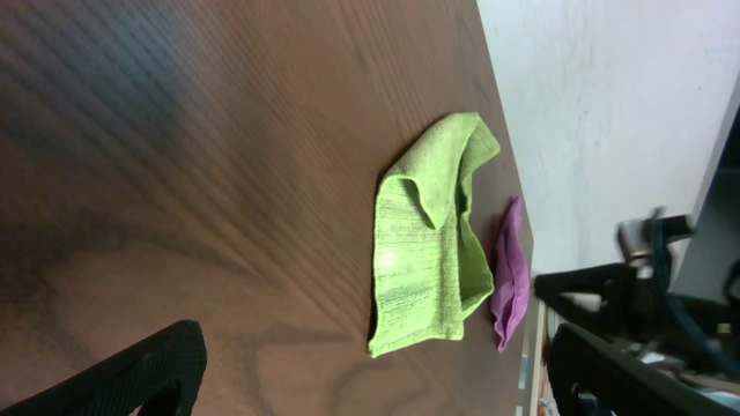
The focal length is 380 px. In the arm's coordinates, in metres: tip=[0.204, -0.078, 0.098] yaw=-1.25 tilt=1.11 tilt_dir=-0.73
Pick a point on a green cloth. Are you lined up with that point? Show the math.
Green cloth: at (433, 276)
Spot straight below the gripper: (127, 290)
Error right in the picture ≈ 0.290 m
Error up in the picture ≈ -0.035 m (as if seen from straight overhead; perspective puts the point's pixel above the landing spot)
Picture right, in the arm's axes = (cos(yaw), sin(yaw)) = (cos(-1.25), sin(-1.25)) = (0.315, -0.949)
Picture up, in the arm's axes = (-sin(yaw), cos(yaw)) = (0.949, 0.315)
Move = error right * picture right + error up * picture up = 0.290 * (0.315, -0.949) + (-0.035) * (0.949, 0.315) = (0.058, -0.286) m
Target = tip + move = (0.204, -0.078) + (0.058, -0.286) = (0.262, -0.364) m
Distance to move = sqrt(0.058^2 + (-0.286)^2) = 0.292 m
Lined up (within 0.02 m)? 0.292 >= 0.02, so no
